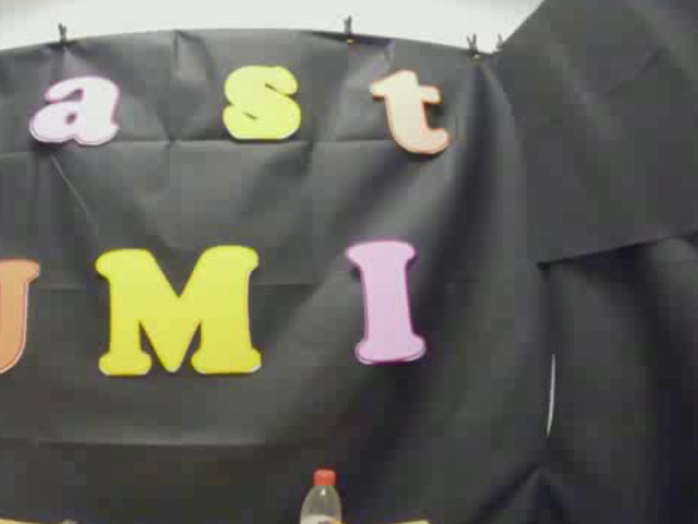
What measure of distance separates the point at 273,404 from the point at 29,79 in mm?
1165

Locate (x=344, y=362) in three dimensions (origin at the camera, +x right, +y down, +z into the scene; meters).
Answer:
(-0.005, 0.251, 1.041)

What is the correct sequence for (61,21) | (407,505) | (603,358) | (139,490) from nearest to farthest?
(139,490), (603,358), (407,505), (61,21)

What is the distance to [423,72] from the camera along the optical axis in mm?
1274

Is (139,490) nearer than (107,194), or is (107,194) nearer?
(139,490)

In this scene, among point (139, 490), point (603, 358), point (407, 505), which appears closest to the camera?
point (139, 490)

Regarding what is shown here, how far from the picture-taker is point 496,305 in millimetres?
1119

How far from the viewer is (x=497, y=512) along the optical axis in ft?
3.33

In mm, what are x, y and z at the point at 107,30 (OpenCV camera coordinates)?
(-637, -820, 1131)

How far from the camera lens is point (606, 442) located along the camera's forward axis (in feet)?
2.79

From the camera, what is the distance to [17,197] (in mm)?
923

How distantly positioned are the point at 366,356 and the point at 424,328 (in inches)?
6.24

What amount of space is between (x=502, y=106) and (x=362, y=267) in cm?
70.0

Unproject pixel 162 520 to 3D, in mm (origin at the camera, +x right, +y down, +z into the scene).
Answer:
(-374, 644, 839)

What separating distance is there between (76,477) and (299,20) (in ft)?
4.98

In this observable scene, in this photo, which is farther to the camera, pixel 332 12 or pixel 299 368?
pixel 332 12

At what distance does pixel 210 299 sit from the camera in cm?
100.8

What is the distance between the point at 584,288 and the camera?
1.01 m

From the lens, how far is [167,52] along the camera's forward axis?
3.642ft

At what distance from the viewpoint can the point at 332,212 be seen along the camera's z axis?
1117mm

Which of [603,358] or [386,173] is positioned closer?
[603,358]

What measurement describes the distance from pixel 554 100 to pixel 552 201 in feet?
1.00

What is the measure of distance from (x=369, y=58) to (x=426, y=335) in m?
0.87
